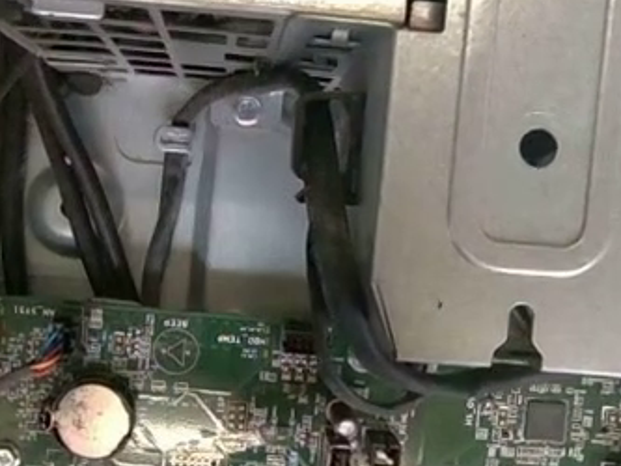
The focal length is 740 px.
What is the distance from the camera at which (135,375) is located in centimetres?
19.7

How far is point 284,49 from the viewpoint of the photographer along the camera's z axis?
144mm

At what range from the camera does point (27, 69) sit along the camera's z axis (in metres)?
0.189

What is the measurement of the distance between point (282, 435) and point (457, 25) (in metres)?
0.126

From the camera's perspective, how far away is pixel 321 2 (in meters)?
0.117

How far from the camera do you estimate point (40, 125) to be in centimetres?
19.6

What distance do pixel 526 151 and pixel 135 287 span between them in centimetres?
12.5

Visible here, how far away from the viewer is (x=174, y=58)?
0.170m

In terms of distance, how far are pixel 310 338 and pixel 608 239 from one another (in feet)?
0.305

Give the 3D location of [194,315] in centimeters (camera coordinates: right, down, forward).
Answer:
(-3.1, 2.2, 19.8)

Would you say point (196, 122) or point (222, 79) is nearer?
point (222, 79)

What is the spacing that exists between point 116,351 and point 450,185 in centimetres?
11.4

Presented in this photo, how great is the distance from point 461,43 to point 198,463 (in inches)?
5.32

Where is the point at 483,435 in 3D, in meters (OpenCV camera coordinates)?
(0.047, 0.055, 0.209)

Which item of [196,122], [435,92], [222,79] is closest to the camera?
[435,92]

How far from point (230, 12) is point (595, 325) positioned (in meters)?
0.077

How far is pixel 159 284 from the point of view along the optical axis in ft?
0.681

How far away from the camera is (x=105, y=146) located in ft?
0.687

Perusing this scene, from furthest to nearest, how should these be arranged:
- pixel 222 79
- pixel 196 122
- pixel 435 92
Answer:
1. pixel 196 122
2. pixel 222 79
3. pixel 435 92

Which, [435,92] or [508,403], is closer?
[435,92]

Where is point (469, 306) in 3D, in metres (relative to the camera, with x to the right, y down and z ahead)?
(0.025, 0.012, 0.121)

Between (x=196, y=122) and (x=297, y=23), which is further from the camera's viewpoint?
(x=196, y=122)

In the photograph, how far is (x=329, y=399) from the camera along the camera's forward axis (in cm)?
20.3
